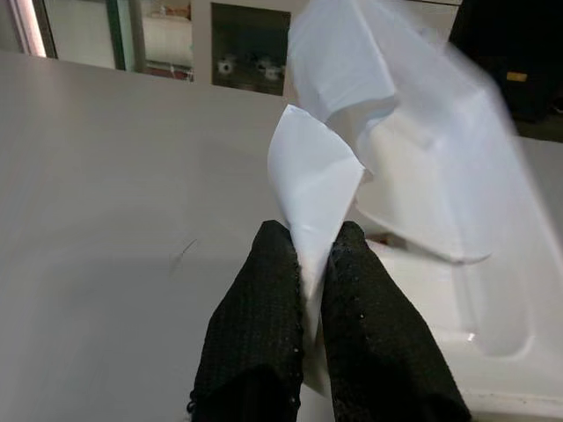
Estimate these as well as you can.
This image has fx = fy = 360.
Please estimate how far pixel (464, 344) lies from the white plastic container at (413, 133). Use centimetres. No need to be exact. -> 11cm
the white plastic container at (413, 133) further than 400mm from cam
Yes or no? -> No
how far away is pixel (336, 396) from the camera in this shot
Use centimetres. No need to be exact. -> 7cm
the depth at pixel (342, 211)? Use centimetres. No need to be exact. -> 9cm
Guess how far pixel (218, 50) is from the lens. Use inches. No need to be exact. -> 40in
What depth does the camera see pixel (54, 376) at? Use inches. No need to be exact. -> 7in
